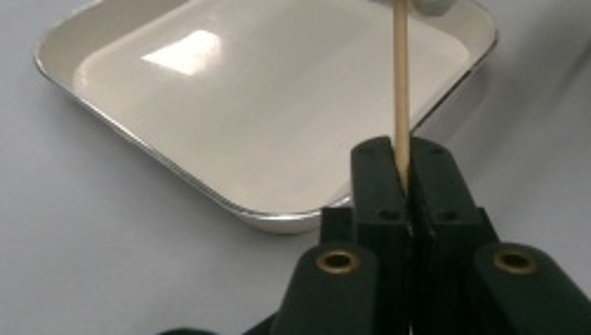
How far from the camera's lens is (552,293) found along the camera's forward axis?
6.1cm

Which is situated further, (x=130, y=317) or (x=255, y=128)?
(x=255, y=128)

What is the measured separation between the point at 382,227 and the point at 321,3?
0.652ft

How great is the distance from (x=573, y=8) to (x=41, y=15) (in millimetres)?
267

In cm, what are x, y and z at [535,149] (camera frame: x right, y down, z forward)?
(9.2, -0.7, 18.7)

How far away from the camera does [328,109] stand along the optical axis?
203 mm

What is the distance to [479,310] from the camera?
0.218 feet

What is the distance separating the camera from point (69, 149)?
0.197 meters

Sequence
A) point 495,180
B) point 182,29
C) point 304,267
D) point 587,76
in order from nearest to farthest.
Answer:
1. point 304,267
2. point 495,180
3. point 587,76
4. point 182,29

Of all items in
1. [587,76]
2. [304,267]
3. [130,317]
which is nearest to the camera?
[304,267]

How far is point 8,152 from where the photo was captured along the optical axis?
19.7cm

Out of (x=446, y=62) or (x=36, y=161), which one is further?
(x=446, y=62)

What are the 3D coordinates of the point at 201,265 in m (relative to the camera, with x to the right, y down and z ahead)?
(-0.029, 0.030, 0.163)

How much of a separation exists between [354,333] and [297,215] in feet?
0.306

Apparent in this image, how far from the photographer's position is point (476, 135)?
0.194 m

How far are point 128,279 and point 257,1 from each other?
0.505 feet

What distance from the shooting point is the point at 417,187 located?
0.287 feet

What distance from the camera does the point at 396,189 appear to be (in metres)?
0.086

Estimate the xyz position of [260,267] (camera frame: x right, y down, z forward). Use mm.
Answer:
(-10, 31, 161)

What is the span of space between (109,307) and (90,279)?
0.012m

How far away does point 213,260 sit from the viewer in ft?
0.537

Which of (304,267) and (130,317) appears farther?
(130,317)

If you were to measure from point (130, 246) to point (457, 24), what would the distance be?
6.59 inches
